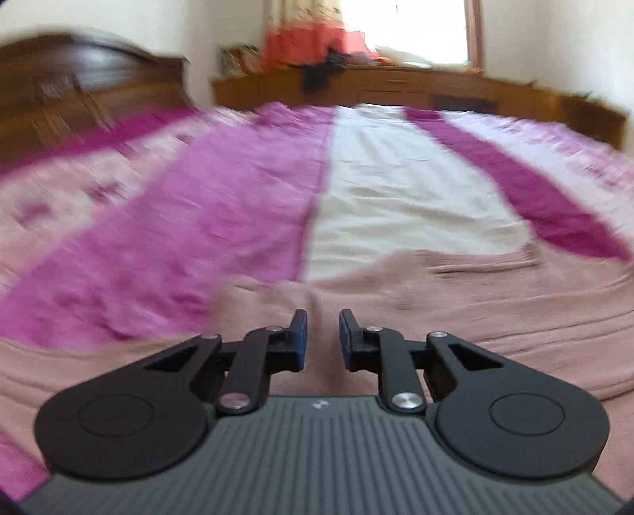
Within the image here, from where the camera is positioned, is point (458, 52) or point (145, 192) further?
point (458, 52)

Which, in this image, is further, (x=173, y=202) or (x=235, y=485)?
(x=173, y=202)

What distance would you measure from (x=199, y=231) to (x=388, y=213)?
23.9cm

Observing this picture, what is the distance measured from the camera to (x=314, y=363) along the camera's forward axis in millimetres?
183

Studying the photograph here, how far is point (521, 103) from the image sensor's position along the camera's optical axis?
71.36 inches

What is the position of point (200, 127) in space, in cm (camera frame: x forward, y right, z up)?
(90.1, -41.7, 40.2)

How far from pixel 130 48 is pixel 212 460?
162.4 centimetres

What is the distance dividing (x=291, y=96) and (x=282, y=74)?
20.1cm

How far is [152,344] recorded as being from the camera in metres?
0.191

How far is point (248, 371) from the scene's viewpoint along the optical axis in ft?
0.234

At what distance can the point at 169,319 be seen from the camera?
0.230 metres

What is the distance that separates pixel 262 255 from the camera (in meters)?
0.309

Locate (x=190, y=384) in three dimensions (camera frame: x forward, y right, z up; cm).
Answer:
(6.3, -3.3, -3.5)

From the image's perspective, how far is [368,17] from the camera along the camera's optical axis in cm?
203.5

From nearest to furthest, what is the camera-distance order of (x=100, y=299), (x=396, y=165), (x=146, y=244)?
(x=100, y=299), (x=146, y=244), (x=396, y=165)

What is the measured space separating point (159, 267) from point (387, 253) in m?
0.239

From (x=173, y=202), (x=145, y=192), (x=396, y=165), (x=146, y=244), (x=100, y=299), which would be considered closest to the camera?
(x=100, y=299)

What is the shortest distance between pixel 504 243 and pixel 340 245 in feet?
0.646

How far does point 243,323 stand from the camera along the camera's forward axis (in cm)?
18.9

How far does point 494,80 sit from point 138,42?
2.505 meters

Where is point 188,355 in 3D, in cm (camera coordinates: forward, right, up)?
(8.1, -4.1, -3.5)

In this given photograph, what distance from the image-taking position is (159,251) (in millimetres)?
298

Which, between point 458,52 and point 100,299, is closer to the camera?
point 100,299
